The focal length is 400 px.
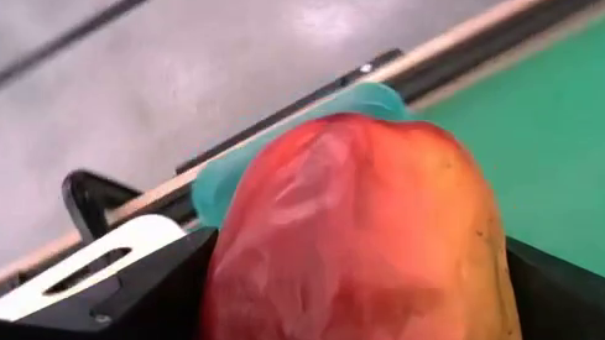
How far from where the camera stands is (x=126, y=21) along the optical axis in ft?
4.637

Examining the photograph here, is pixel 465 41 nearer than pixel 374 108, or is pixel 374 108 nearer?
pixel 374 108

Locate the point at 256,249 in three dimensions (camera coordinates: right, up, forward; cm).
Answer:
(-0.9, -1.5, 7.6)

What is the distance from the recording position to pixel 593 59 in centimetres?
27.4

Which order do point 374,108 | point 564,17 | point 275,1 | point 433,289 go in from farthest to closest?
point 275,1 → point 564,17 → point 374,108 → point 433,289

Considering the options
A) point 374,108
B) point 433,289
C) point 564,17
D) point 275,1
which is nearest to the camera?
point 433,289

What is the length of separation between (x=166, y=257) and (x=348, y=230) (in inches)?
1.57

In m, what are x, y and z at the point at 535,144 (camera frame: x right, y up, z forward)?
(0.154, 0.017, 0.265)

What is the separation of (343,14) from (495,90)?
1.045 m

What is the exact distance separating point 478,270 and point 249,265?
0.042 meters

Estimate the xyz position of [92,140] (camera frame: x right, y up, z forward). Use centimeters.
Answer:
(-67.9, 9.5, 128.5)

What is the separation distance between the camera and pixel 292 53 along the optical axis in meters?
1.230

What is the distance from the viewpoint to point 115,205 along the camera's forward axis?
0.296m

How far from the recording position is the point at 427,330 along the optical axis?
6.7 cm

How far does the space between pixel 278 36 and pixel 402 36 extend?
0.376 metres

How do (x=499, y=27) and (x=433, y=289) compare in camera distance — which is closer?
(x=433, y=289)

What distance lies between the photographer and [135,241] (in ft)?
0.665

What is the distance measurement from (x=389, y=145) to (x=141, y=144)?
4.170 ft

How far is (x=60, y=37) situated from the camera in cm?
147.8

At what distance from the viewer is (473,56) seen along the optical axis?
0.933 ft

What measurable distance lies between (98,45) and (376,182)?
5.197 ft

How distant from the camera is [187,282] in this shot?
0.086 meters

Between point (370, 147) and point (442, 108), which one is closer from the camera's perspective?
point (370, 147)
